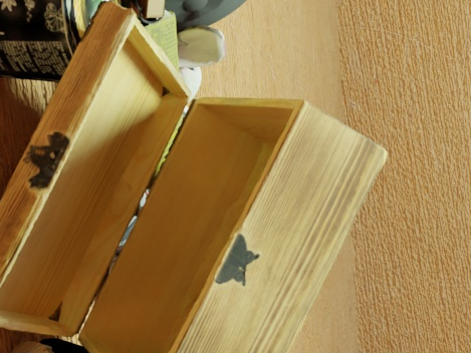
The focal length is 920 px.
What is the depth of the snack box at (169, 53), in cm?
99.6
